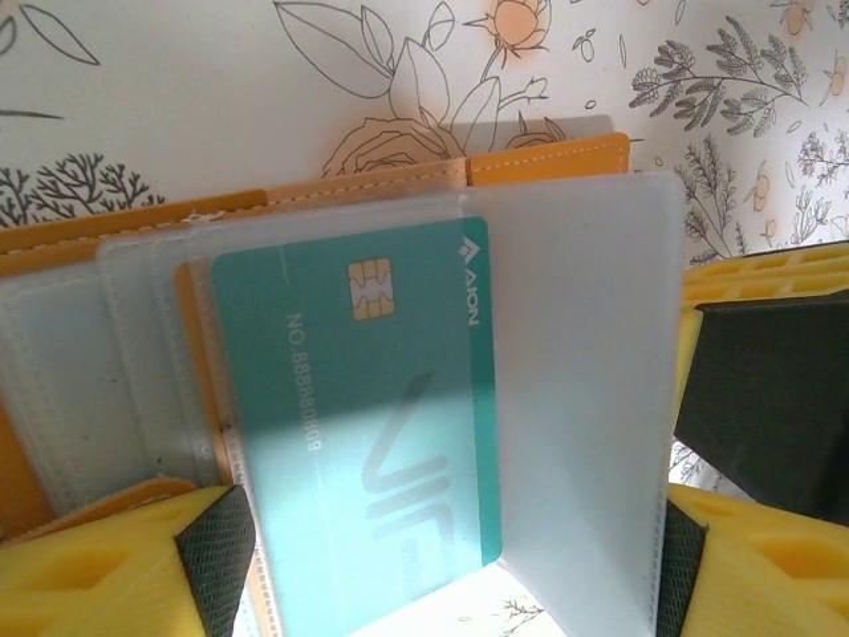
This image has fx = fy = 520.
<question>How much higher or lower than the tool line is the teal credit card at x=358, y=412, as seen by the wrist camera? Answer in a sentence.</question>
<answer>Nudge it 1.4 centimeters up.</answer>
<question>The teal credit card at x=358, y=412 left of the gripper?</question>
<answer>yep</answer>
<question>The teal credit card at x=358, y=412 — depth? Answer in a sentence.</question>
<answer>Its depth is about 9.7 centimeters.</answer>
